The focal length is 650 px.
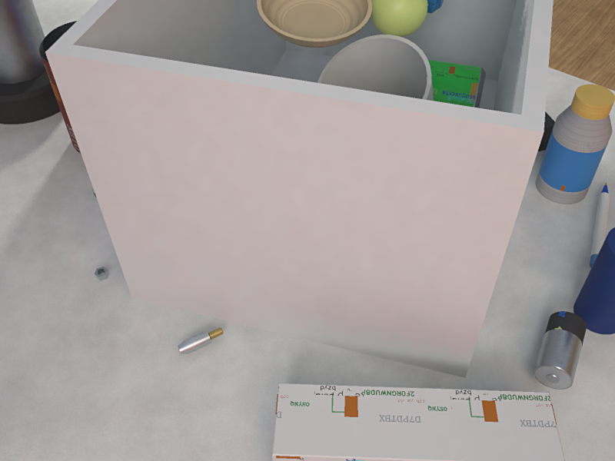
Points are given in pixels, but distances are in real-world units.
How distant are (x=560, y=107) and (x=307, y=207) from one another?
16.03 inches

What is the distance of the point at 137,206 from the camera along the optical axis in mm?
425

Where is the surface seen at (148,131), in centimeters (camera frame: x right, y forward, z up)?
(-9.1, 37.2, 5.7)

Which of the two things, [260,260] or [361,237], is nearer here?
[361,237]

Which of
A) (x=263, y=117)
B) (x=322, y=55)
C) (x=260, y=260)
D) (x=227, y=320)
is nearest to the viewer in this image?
(x=263, y=117)

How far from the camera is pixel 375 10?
474 mm

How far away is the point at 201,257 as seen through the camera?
17.55 inches

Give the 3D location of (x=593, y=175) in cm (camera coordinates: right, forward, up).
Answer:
(24.5, 55.8, 4.7)

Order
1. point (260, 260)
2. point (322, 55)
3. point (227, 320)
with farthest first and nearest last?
point (322, 55) > point (227, 320) > point (260, 260)

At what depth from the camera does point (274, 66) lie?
719 millimetres

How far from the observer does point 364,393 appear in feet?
1.345

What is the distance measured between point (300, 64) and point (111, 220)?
14.00 inches

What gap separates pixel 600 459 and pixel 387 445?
146mm

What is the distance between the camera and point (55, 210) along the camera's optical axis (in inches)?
22.80

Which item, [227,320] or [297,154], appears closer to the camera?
[297,154]

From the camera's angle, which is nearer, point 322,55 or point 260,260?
point 260,260

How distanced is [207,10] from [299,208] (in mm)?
224

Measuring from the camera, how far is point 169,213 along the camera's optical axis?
0.421 m

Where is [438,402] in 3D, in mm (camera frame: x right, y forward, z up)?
(81, 405, -107)

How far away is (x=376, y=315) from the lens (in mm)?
437

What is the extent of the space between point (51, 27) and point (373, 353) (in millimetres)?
590

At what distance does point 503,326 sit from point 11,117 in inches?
20.02

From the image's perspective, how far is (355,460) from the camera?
38.4 centimetres
